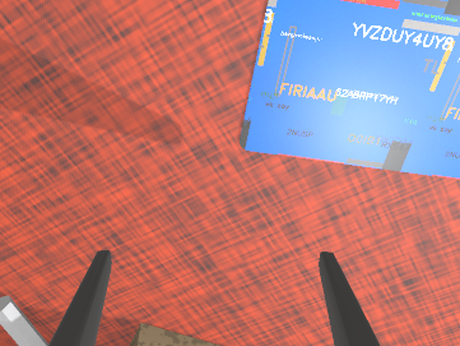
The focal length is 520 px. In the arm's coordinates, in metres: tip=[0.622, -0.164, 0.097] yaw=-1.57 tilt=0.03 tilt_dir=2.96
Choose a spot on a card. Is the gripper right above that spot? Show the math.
Card: at (402, 77)
Spot straight below the gripper: (216, 171)
Gap right in the image ≈ 0.053 m
Gap up in the image ≈ 0.033 m
Image right, in the arm's axes = (cos(yaw), sin(yaw)) = (cos(-1.57), sin(-1.57)) = (0.001, -1.000)
Image up, in the arm's axes = (-sin(yaw), cos(yaw)) = (1.000, 0.001)
Move = gap right * image right + gap up * image up = 0.053 * (0.001, -1.000) + 0.033 * (1.000, 0.001) = (0.033, -0.053) m
Target = tip + move = (0.622, -0.164) + (0.033, -0.053) = (0.655, -0.217) m
Length of the move = sqrt(0.033^2 + (-0.053)^2) = 0.062 m
Lined up (within 0.02 m)? 0.062 >= 0.02, so no
